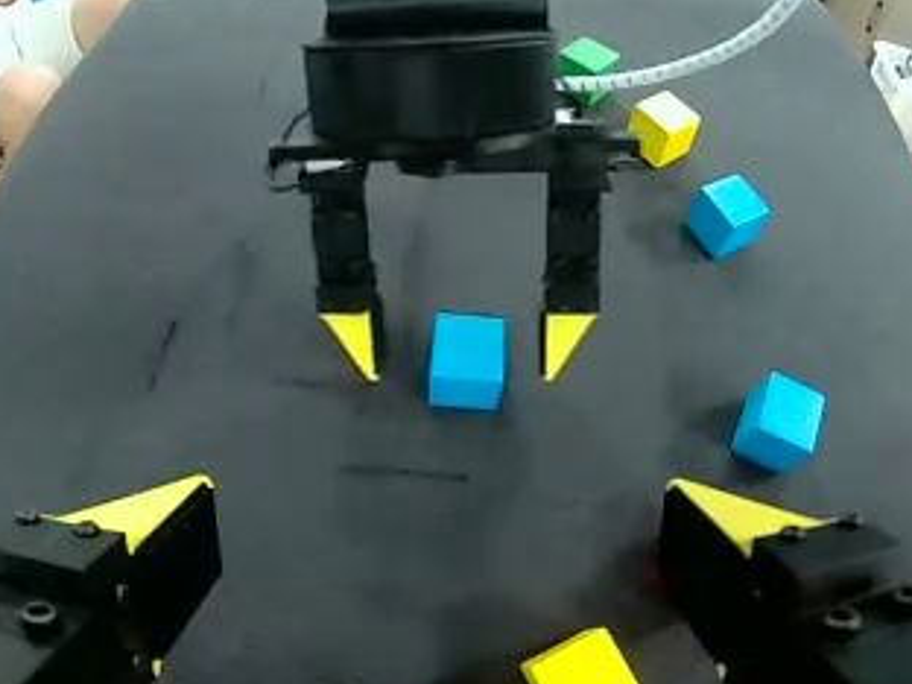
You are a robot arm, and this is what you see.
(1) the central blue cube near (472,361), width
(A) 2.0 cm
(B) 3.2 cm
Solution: B
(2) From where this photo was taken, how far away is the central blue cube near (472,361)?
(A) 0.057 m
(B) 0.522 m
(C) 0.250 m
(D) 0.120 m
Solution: C
